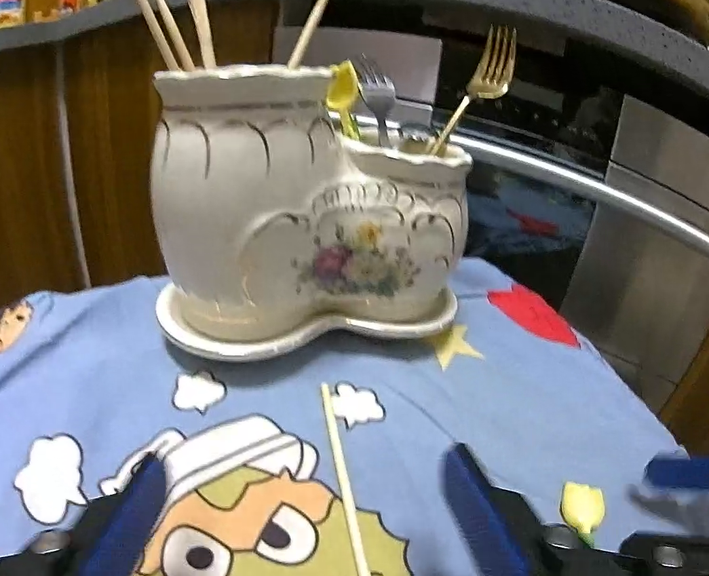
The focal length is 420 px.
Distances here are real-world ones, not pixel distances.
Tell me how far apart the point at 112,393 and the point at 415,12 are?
54.2cm

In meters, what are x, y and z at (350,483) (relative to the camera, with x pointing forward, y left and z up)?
(0.167, 0.000, -0.084)

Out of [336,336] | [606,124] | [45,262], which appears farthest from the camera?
[45,262]

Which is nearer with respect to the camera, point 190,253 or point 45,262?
point 190,253

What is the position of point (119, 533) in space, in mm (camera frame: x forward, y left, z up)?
(67, 49, -51)

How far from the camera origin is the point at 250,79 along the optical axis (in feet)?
0.472

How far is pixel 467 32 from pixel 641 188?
0.921 ft

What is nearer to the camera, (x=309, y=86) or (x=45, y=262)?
(x=309, y=86)

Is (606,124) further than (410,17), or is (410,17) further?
(410,17)

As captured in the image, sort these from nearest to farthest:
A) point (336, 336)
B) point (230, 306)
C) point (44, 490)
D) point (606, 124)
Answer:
point (44, 490) → point (230, 306) → point (336, 336) → point (606, 124)

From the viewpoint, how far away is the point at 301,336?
0.216m

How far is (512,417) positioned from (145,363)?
8.12 inches

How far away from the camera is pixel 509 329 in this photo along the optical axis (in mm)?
293

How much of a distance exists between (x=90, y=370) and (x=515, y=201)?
450 mm

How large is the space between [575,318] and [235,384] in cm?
40.0

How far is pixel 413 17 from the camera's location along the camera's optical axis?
465 mm

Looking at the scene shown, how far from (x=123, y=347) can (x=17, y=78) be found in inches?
26.50

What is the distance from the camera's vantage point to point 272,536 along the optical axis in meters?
0.138

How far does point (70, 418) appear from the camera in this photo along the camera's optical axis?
161 millimetres

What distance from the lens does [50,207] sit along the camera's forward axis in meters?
0.656

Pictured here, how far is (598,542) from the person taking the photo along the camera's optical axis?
5.69 inches

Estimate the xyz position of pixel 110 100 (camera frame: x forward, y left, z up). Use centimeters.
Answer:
(56.1, 38.7, 32.9)

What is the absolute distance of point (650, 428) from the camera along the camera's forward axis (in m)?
0.218
